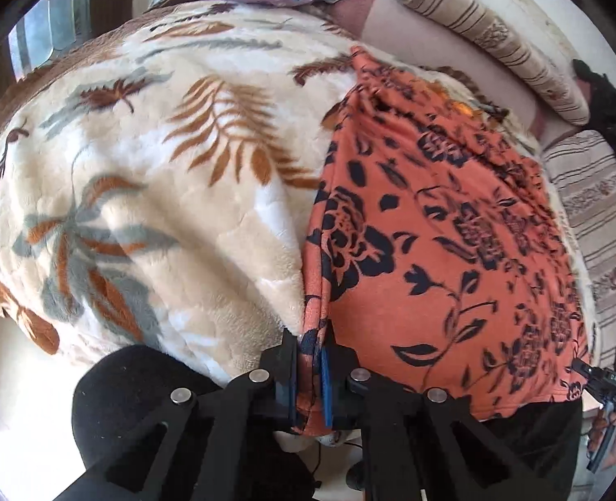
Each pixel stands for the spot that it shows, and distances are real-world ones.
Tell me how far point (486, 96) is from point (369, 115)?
24.54 inches

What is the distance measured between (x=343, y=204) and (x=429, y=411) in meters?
0.120

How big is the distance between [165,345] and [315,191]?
12.9 centimetres

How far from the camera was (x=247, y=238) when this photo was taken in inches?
4.63

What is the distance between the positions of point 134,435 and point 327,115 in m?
0.259

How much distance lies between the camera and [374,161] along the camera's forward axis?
18.8 cm

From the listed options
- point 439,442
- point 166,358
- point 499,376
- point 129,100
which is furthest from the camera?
point 129,100

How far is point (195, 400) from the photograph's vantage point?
0.060 metres

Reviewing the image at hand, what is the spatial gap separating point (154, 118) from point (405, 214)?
20.9 centimetres

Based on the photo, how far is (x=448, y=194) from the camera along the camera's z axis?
0.659 ft

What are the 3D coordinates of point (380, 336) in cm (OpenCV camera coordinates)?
(4.0, 4.7, 12.9)

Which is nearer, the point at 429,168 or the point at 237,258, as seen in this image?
the point at 237,258

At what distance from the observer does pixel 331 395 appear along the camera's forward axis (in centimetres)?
7.0

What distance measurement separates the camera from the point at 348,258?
138mm

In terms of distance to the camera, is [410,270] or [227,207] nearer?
[227,207]

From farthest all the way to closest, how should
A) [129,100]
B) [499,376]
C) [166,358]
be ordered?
[129,100] → [499,376] → [166,358]

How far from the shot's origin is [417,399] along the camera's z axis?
0.065 metres

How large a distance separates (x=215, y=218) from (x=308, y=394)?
0.094m

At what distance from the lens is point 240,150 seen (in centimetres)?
13.7

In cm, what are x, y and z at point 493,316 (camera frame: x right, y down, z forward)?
(14.8, 5.0, 15.4)

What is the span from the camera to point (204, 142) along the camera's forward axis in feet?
0.475

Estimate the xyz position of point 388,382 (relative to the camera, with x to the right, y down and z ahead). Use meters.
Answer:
(0.027, 0.044, 0.072)

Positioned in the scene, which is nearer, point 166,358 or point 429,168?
point 166,358
